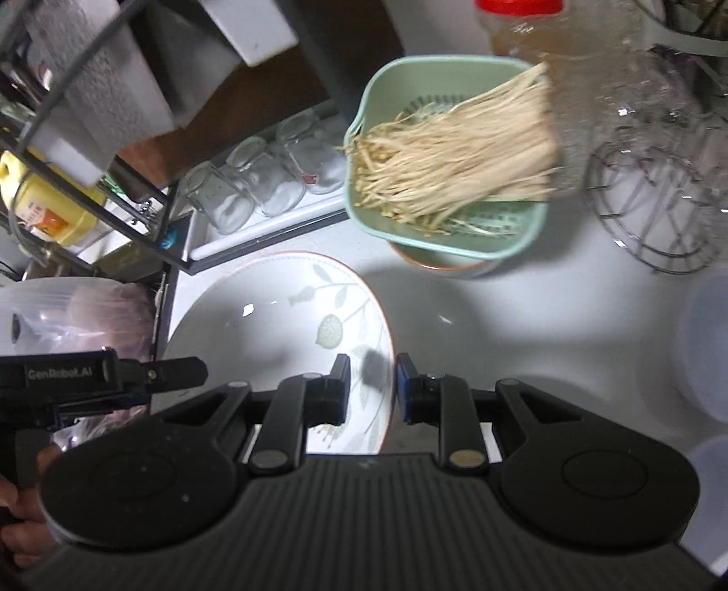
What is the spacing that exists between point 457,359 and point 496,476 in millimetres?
212

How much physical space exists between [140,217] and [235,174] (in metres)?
0.20

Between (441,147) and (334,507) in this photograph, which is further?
(441,147)

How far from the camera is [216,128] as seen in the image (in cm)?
31.9

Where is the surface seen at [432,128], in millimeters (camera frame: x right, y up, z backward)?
(40, 95, -195)

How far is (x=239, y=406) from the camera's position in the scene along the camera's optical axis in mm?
77

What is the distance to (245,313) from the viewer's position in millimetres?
196

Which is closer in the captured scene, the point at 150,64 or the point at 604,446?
the point at 604,446

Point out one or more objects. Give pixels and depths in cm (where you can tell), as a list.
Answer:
- plastic bag (77,313)
- bowl (446,266): 21.9 cm
- wire basket (650,209)

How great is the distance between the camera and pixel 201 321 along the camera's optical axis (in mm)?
190

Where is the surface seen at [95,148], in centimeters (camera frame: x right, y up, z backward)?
(-25.2, 12.1, -21.9)

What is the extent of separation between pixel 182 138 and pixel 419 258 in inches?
12.03

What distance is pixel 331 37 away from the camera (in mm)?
240

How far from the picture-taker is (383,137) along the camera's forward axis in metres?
0.22

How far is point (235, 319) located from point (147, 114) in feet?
0.61

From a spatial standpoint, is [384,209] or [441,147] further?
[384,209]

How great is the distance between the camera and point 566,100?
0.607ft

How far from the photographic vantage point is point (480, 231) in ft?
0.68
